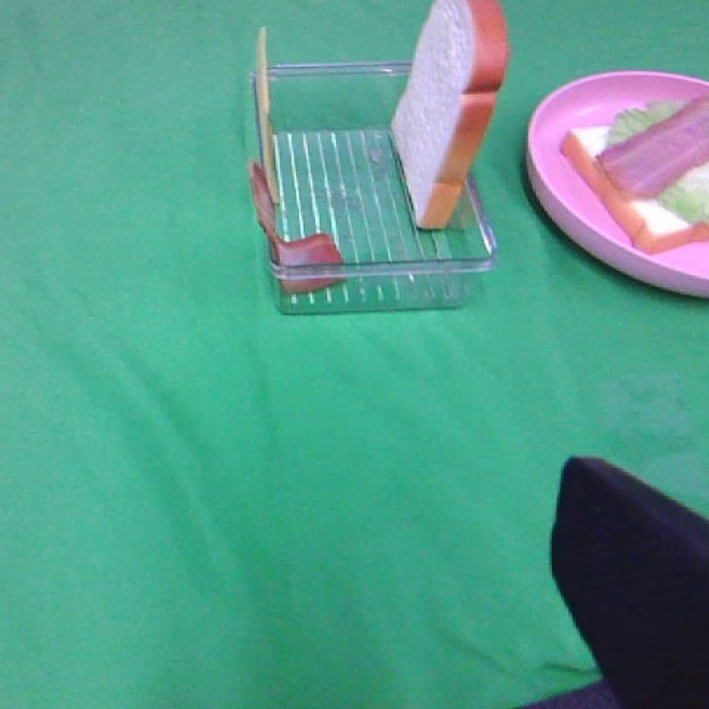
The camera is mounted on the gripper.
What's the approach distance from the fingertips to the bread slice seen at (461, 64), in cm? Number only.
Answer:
34.8
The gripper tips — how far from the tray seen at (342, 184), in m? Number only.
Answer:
0.431
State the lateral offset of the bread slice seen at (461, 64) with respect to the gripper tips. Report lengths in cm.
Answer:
right 11.8
